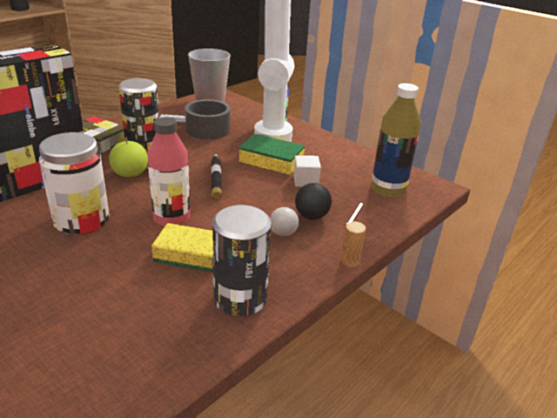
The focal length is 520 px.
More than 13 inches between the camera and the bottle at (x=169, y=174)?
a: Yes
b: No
a

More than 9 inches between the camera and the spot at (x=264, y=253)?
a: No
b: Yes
b

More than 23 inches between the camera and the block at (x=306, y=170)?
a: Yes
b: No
a

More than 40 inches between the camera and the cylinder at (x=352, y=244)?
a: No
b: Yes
a

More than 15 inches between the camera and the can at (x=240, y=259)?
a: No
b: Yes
b

